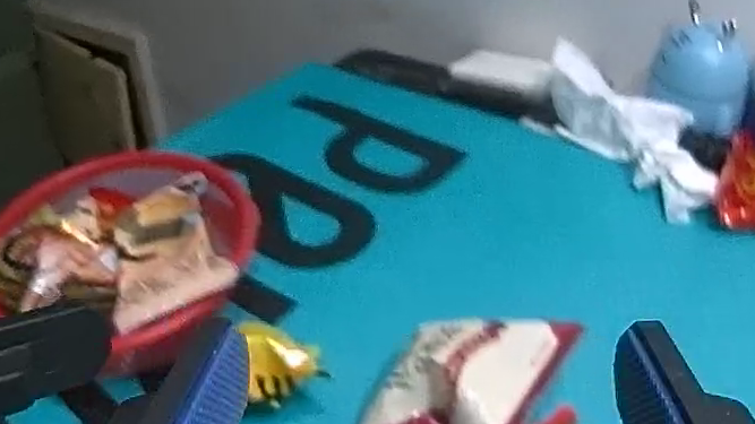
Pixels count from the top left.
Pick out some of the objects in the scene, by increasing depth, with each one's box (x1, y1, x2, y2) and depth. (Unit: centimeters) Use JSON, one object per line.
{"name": "yellow snack packet", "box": [238, 322, 326, 409], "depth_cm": 32.0}
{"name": "crumpled white tissue", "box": [550, 40, 718, 223], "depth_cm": 51.0}

